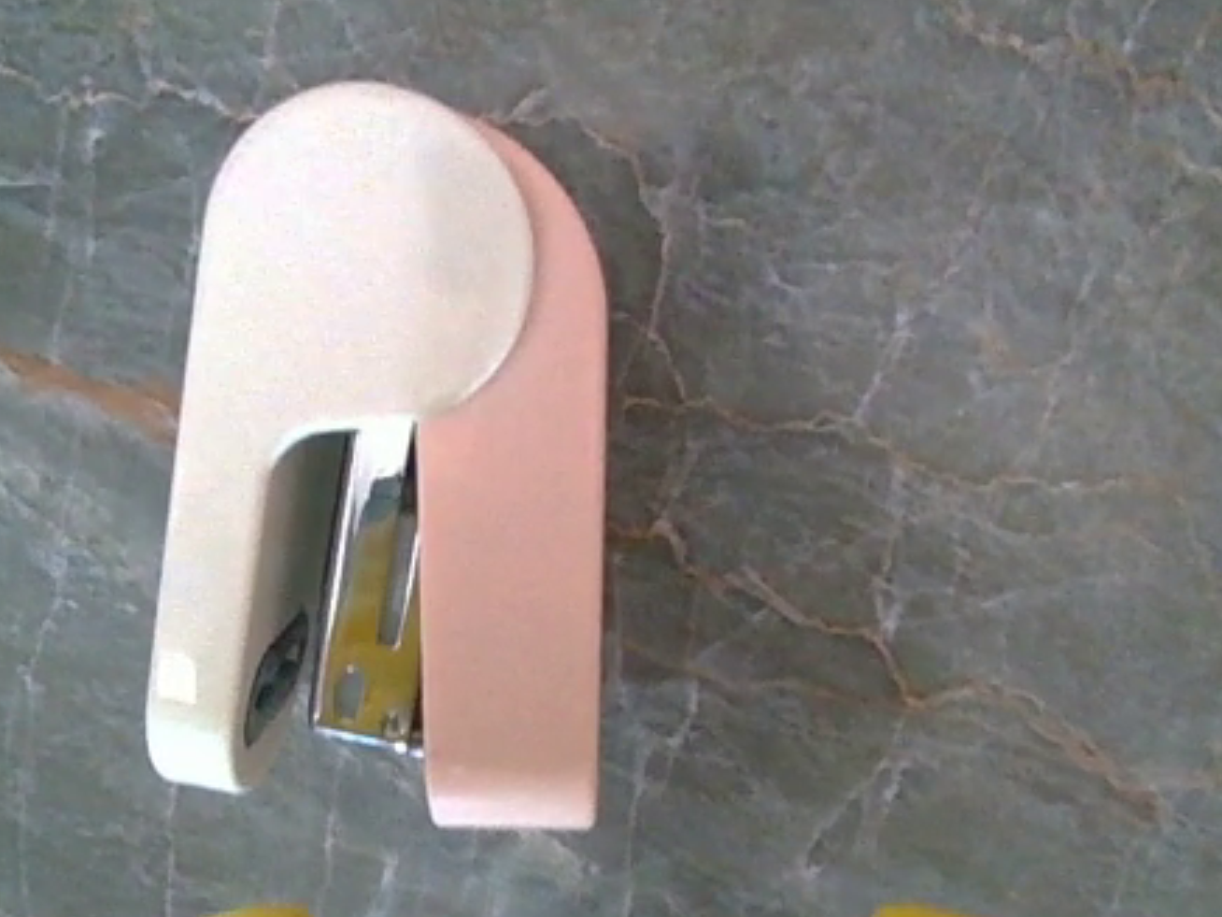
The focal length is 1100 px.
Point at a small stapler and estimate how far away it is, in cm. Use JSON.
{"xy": [388, 511], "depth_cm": 9.6}
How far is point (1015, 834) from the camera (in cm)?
12.2
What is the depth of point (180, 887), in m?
0.13
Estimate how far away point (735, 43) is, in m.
0.10
